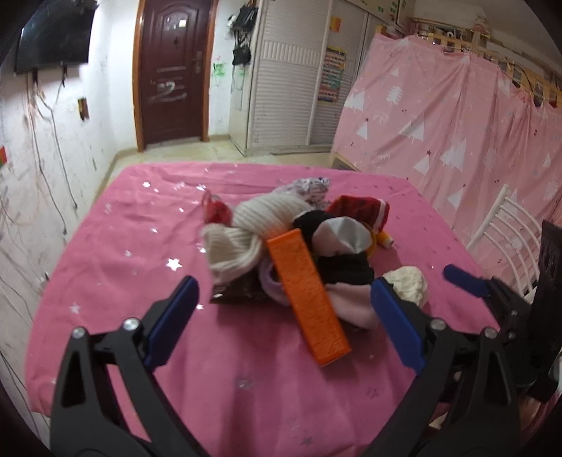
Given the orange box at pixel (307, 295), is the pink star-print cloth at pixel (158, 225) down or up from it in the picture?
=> Up
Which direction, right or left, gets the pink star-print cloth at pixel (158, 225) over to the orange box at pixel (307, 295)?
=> Right
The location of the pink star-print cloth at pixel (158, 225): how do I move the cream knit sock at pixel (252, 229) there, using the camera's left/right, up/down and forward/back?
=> Left: 123 millimetres, then up: 1 millimetre, then forward: 67 millimetres
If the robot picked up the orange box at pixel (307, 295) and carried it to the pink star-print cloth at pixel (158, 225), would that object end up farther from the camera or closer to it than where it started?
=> Farther
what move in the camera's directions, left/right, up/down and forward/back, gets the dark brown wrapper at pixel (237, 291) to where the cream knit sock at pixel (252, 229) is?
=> Right: 13 millimetres, then up: 48 millimetres, then back: 3 millimetres
